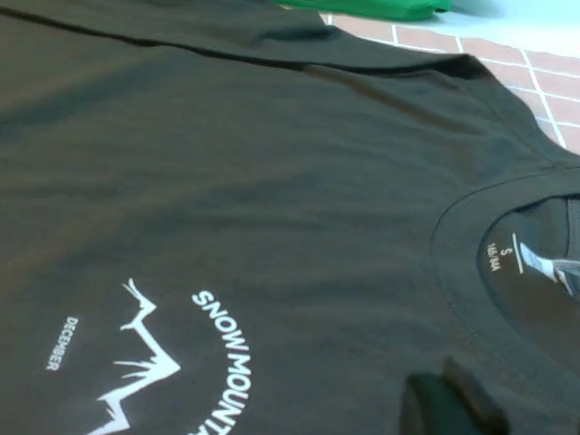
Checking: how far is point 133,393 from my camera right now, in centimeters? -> From the lens, point 133,393 is about 30.3 cm away.
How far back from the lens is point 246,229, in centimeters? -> Point 246,229 has a depth from the camera of 39.8 cm.
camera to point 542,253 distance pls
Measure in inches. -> Point 542,253 appears at a camera distance of 16.8 in.
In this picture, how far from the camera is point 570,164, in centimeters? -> In this image, the depth of point 570,164 is roughly 50.7 cm.
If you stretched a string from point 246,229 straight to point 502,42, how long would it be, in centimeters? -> The Euclidean distance from point 246,229 to point 502,42 measures 34.4 cm.
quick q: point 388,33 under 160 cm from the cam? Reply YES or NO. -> YES.
